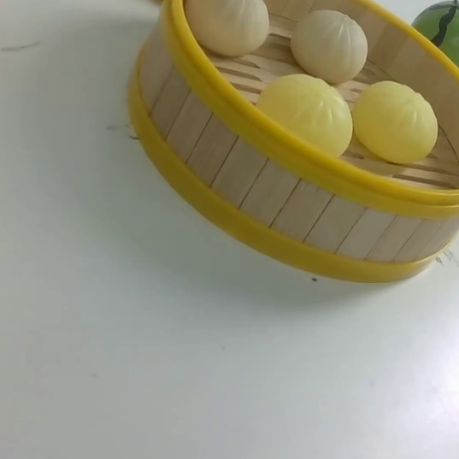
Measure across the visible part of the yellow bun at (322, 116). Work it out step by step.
Real span ~ 5.1 cm
Edges: (270, 83), (351, 135)
Span in the image = sqrt((351 - 270)**2 + (135 - 83)**2) = 96 px
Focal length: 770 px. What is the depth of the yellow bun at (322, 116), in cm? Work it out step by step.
Distance = focal length * real span / span in the image = 770 * 5.1 / 96 = 40.9 cm
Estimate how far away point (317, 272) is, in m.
0.40
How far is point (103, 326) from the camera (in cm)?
31.1
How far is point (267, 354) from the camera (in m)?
0.34
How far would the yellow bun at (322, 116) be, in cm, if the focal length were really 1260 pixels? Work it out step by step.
Distance = focal length * real span / span in the image = 1260 * 5.1 / 96 = 66.9 cm
